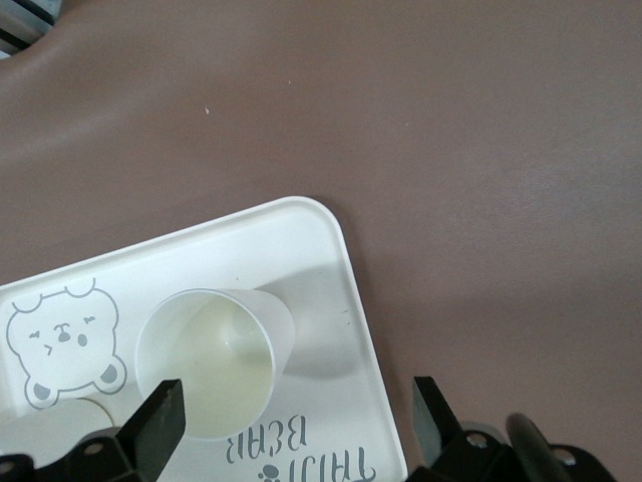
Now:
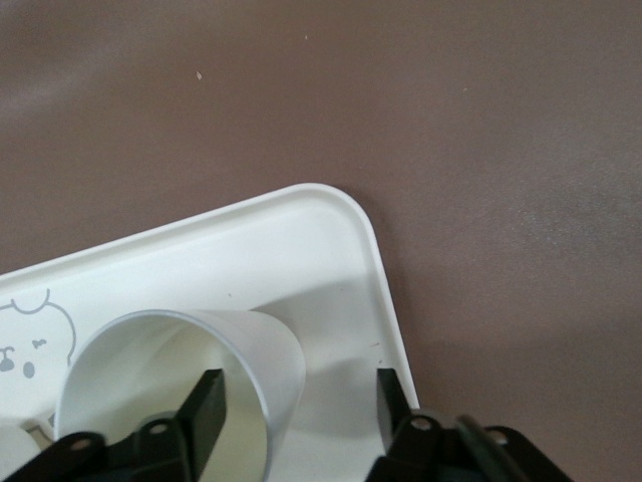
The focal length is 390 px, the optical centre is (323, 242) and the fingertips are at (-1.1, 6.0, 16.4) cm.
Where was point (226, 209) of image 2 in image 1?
[230, 216]
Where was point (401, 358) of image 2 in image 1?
[362, 321]
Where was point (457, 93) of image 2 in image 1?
[401, 127]
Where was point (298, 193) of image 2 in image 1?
[284, 203]
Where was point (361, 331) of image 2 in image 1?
[334, 302]
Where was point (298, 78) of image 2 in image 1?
[284, 114]
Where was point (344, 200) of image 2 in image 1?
[319, 208]
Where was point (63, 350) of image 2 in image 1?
[109, 325]
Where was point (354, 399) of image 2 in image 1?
[331, 350]
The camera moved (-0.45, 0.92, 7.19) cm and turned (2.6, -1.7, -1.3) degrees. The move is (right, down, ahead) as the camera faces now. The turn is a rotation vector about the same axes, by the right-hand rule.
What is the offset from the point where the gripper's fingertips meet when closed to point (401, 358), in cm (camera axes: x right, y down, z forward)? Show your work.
In image 1: (362, 321)
Lens distortion: small
Without the rotation = (362, 321) rotated by (-2.6, 1.7, 1.3) degrees = (372, 341)
Disparity in x = 372 - 401 = -29 px
Pixels from centre = 372 - 323 = 49 px
Depth = (focal length * move right - pixels from centre * move ahead) / disparity = (390 * (-0.45) - 49 * 7.19) / (-29) = (-175.5 - 352.31) / (-29) = -527.81 / (-29) = 18.2 cm
Right of the camera = (x - centre x) * depth / focal length = (401 - 323) * 18.2 / 390 = 3.6 cm
Down from the camera = (y - centre y) * depth / focal length = (358 - 242) * 18.2 / 390 = 5.4 cm
Offset = (right, down, depth) - fingertips = (3.6, 5.4, 18.2) - (-1.1, 6.0, 16.4) = (4.7, -0.6, 1.8) cm
Between the fingers? no
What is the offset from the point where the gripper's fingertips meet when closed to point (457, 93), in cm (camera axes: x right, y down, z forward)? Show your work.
In image 1: (401, 127)
Lens distortion: small
Without the rotation = (401, 127) rotated by (-2.6, 1.7, 1.3) degrees = (414, 147)
Disparity in y = 147 - 93 = 54 px
Pixels from centre = 147 - 242 = -95 px
Depth = (focal length * move down - pixels from centre * move ahead) / disparity = (390 * 0.92 - (-95) * 7.19) / 54 = (358.8 - (-683.05)) / 54 = 1041.85 / 54 = 19.3 cm
Right of the camera = (x - centre x) * depth / focal length = (457 - 323) * 19.3 / 390 = 6.6 cm
Down from the camera = (y - centre y) * depth / focal length = (93 - 242) * 19.3 / 390 = -7.4 cm
Offset = (right, down, depth) - fingertips = (6.6, -7.4, 19.3) - (-1.1, 6.0, 16.4) = (7.7, -13.4, 2.9) cm
Between the fingers? no
